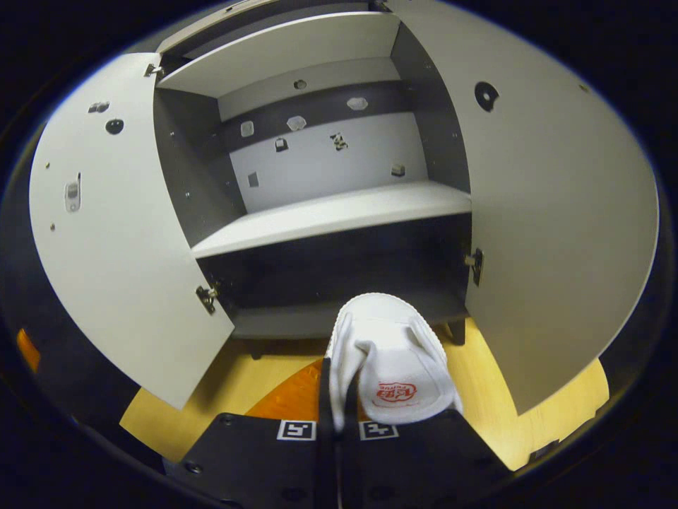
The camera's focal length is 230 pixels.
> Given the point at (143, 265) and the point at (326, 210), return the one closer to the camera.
the point at (143, 265)
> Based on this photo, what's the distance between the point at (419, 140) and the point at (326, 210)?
32.7 cm
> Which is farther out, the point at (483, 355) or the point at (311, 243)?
the point at (311, 243)
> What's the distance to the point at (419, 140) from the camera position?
46.5 cm
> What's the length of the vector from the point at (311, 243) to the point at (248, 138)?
37.2 cm
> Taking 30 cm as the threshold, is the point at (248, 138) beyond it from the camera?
yes
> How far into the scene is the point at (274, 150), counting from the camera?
50.9 cm
